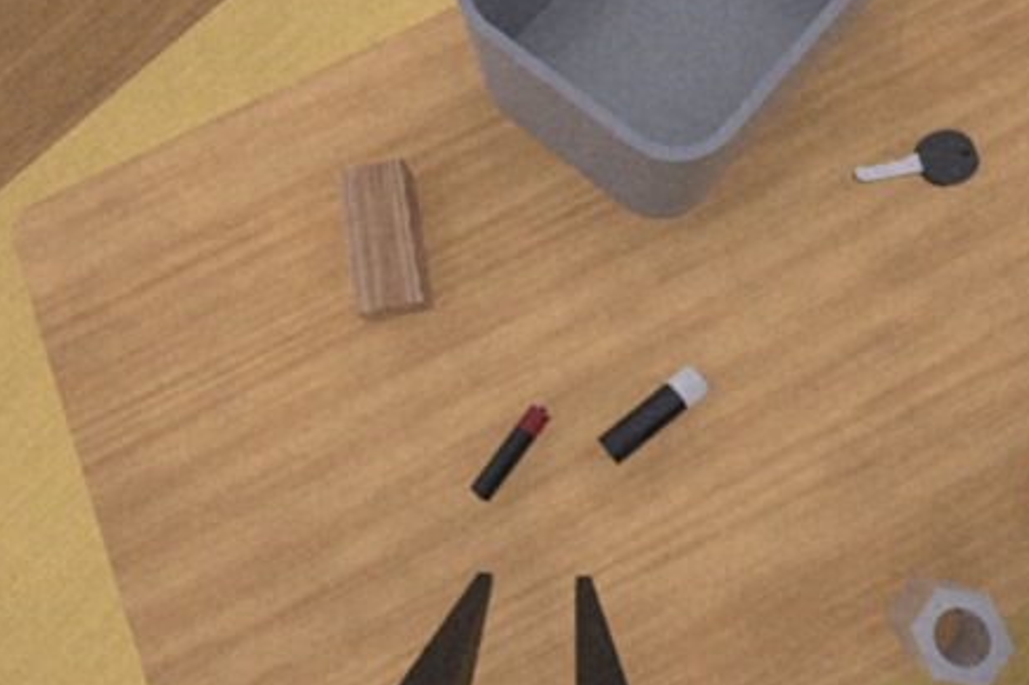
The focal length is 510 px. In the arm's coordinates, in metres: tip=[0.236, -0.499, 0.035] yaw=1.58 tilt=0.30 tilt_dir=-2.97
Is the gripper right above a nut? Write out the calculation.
Nut: pixel (971, 639)
Going straight down, the gripper lands at: (548, 544)
Error right in the picture ≈ 0.165 m
Error up in the picture ≈ -0.027 m
Picture right, in the arm's axes = (cos(yaw), sin(yaw)) = (cos(1.58), sin(1.58)) = (-0.009, 1.000)
Picture up, in the arm's axes = (-sin(yaw), cos(yaw)) = (-1.000, -0.009)
Move = error right * picture right + error up * picture up = 0.165 * (-0.009, 1.000) + (-0.027) * (-1.000, -0.009) = (0.026, 0.165) m
Goal = tip + move = (0.236, -0.499) + (0.026, 0.165) = (0.262, -0.334) m
Distance to move = sqrt(0.026^2 + 0.165^2) = 0.167 m
Lined up (within 0.02 m)? 0.167 >= 0.02, so no
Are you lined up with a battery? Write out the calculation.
Battery: pixel (509, 453)
Going straight down, the gripper lands at: (548, 544)
Error right in the picture ≈ -0.017 m
Error up in the picture ≈ 0.037 m
Picture right, in the arm's axes = (cos(yaw), sin(yaw)) = (cos(1.58), sin(1.58)) = (-0.009, 1.000)
Picture up, in the arm's axes = (-sin(yaw), cos(yaw)) = (-1.000, -0.009)
Move = error right * picture right + error up * picture up = -0.017 * (-0.009, 1.000) + 0.037 * (-1.000, -0.009) = (-0.037, -0.017) m
Goal = tip + move = (0.236, -0.499) + (-0.037, -0.017) = (0.199, -0.516) m
Distance to move = sqrt((-0.037)^2 + (-0.017)^2) = 0.041 m
Lined up (within 0.02 m)? 0.041 >= 0.02, so no
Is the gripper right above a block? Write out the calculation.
Block: pixel (384, 241)
Going straight down, the gripper lands at: (548, 544)
Error right in the picture ≈ -0.075 m
Error up in the picture ≈ 0.127 m
Picture right, in the arm's axes = (cos(yaw), sin(yaw)) = (cos(1.58), sin(1.58)) = (-0.009, 1.000)
Picture up, in the arm's axes = (-sin(yaw), cos(yaw)) = (-1.000, -0.009)
Move = error right * picture right + error up * picture up = -0.075 * (-0.009, 1.000) + 0.127 * (-1.000, -0.009) = (-0.126, -0.076) m
Goal = tip + move = (0.236, -0.499) + (-0.126, -0.076) = (0.110, -0.575) m
Distance to move = sqrt((-0.126)^2 + (-0.076)^2) = 0.147 m
Lined up (within 0.02 m)? 0.147 >= 0.02, so no
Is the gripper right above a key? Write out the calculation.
Key: pixel (931, 161)
Going straight down, the gripper lands at: (548, 544)
Error right in the picture ≈ 0.172 m
Error up in the picture ≈ 0.174 m
Picture right, in the arm's axes = (cos(yaw), sin(yaw)) = (cos(1.58), sin(1.58)) = (-0.009, 1.000)
Picture up, in the arm's axes = (-sin(yaw), cos(yaw)) = (-1.000, -0.009)
Move = error right * picture right + error up * picture up = 0.172 * (-0.009, 1.000) + 0.174 * (-1.000, -0.009) = (-0.176, 0.170) m
Goal = tip + move = (0.236, -0.499) + (-0.176, 0.170) = (0.060, -0.329) m
Distance to move = sqrt((-0.176)^2 + 0.170^2) = 0.245 m
Lined up (within 0.02 m)? 0.245 >= 0.02, so no
